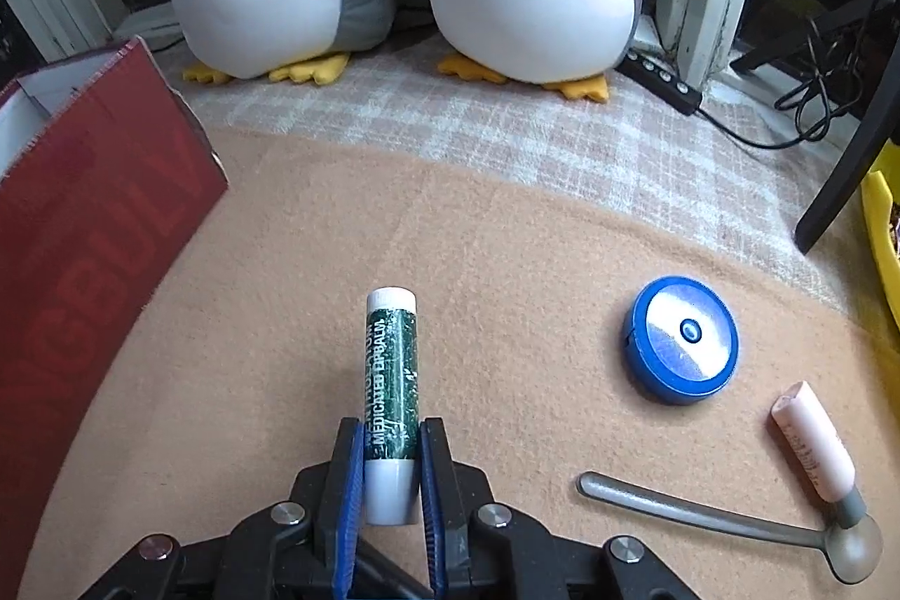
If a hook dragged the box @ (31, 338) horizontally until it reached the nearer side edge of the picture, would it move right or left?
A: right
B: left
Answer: B
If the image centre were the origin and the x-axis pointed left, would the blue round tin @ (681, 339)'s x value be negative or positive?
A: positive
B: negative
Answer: B
